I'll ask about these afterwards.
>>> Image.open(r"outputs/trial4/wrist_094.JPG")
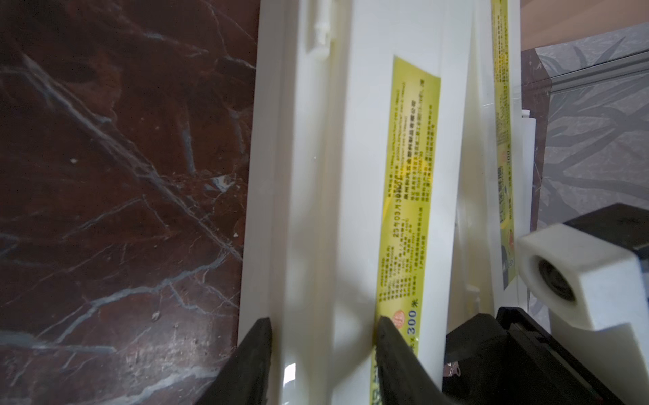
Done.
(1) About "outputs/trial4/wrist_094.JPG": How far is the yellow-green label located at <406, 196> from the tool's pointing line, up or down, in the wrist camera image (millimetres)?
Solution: Up: 46 millimeters.
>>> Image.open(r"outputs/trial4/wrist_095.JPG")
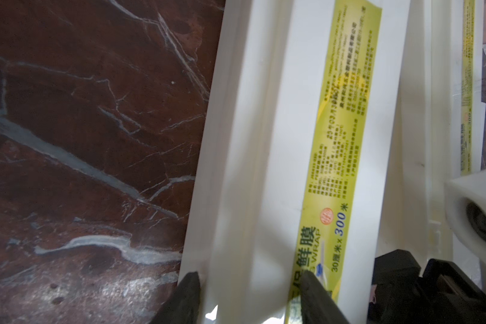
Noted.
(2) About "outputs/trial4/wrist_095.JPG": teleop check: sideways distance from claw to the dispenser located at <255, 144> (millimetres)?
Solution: Right: 3 millimeters.
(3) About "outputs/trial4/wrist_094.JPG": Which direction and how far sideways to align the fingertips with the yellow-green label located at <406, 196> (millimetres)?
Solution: Right: 35 millimeters.
